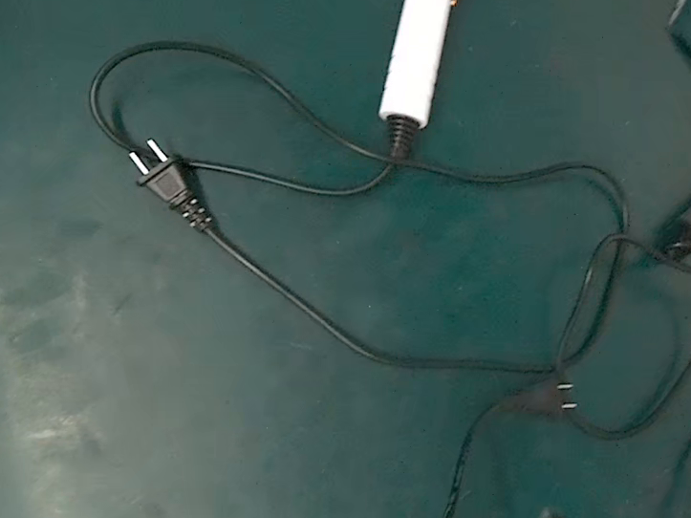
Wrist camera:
What depth would a depth sensor at the camera report for the spot at pixel (265, 121)? Answer in a sentence.
=> The image puts the spot at pixel (265, 121) at a depth of 0.400 meters.
Is the spot at pixel (222, 45) less than 0.2 meters from the camera?
=> No.
What's the depth to the spot at pixel (461, 102)? Answer in a sentence.
=> Relative to the camera, the spot at pixel (461, 102) sits at a depth of 0.394 meters.
Distance of the spot at pixel (309, 80) relative to the spot at pixel (461, 102)? Answer in a sentence.
=> The vector from the spot at pixel (461, 102) to the spot at pixel (309, 80) has a length of 0.093 meters.
Depth reading at the spot at pixel (377, 464)? Answer in a sentence.
=> The spot at pixel (377, 464) is at a depth of 0.371 meters.
distance the spot at pixel (473, 517) and the spot at pixel (196, 425)
Answer in a sentence.
=> distance from the spot at pixel (473, 517) to the spot at pixel (196, 425) is roughly 0.156 meters
